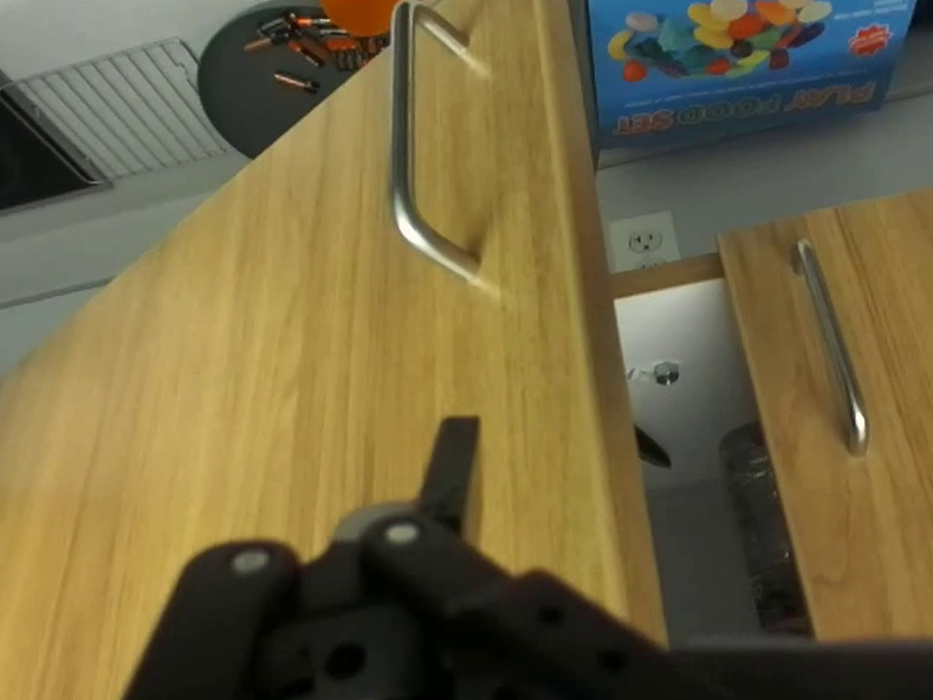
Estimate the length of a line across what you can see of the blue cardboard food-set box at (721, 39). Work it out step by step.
Physical span ≈ 27.6 cm
Edges: (593, 64), (914, 3)
Span in the image = √((914 - 593)² + (64 - 3)²) = 327 px
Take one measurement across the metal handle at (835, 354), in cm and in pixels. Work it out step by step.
Physical span ≈ 10.4 cm
Edges: (802, 240), (863, 451)
Span in the image = √((863 - 802)² + (451 - 240)²) = 220 px
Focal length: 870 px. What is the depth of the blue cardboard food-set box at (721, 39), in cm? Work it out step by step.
Distance = focal length × physical span / span in the image = 870 × 27.6 / 327 = 73.4 cm
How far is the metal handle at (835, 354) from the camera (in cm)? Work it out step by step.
Distance = focal length × physical span / span in the image = 870 × 10.4 / 220 = 41.1 cm
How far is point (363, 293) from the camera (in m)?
0.297
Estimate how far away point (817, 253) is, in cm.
44.1
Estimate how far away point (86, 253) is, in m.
1.127
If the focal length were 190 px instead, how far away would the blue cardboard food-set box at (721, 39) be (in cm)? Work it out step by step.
Distance = focal length × physical span / span in the image = 190 × 27.6 / 327 = 16.0 cm
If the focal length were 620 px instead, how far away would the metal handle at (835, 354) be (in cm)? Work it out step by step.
Distance = focal length × physical span / span in the image = 620 × 10.4 / 220 = 29.3 cm
